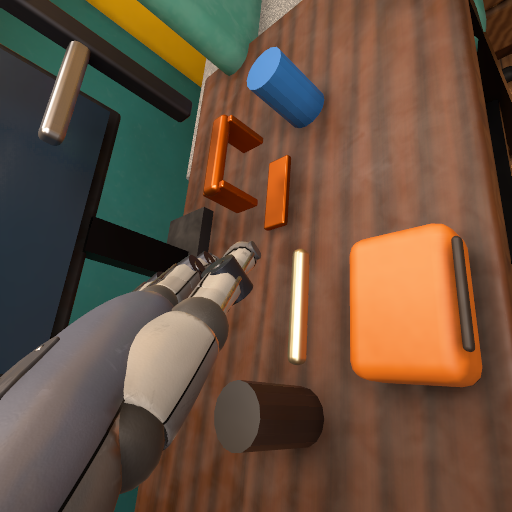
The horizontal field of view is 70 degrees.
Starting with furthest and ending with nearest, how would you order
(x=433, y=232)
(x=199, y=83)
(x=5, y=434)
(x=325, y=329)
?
(x=199, y=83)
(x=325, y=329)
(x=433, y=232)
(x=5, y=434)

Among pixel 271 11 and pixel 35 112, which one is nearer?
pixel 35 112

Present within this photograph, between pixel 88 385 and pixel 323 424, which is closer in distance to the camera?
pixel 88 385

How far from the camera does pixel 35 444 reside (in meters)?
0.069

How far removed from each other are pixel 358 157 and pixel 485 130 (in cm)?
15.5

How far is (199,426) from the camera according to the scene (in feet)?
1.923

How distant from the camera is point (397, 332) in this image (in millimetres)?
337

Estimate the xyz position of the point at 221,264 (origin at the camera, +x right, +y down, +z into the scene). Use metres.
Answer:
(-0.015, 0.004, 0.155)

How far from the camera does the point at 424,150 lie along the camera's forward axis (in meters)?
0.452

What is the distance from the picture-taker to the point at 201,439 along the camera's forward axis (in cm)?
57.4

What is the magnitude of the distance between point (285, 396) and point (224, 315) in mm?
315

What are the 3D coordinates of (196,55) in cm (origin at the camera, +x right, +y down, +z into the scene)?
(-35.1, -118.4, 215.8)

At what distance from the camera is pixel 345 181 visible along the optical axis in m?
0.526

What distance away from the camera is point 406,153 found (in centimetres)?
46.9

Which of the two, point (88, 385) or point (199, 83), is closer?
point (88, 385)

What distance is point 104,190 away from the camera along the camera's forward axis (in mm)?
1778

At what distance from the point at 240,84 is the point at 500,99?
0.626 m

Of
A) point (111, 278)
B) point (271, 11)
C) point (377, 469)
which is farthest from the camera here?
point (111, 278)

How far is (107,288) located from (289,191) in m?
1.351

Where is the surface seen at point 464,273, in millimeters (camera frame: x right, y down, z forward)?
(176, 15, 309)

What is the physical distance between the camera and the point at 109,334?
0.102 meters

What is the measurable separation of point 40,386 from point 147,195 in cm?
197.2

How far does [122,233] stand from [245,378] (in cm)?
31.7
